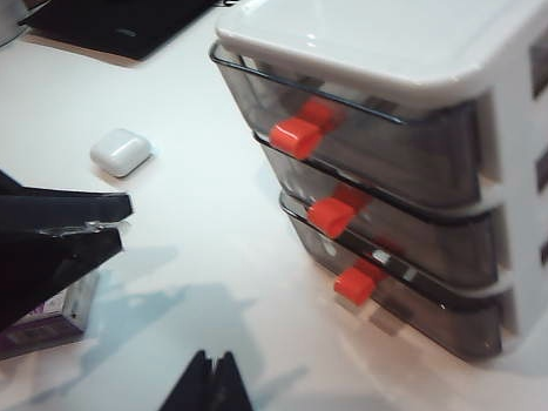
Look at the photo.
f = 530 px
How far must I translate sideways so my jaws align with the drawer at (x=453, y=249)? Reply in plain English.
79 mm right, roughly.
How far away from the viewer does the drawer at (x=453, y=249) sit? Reply in plain English.
Depth: 206 mm.
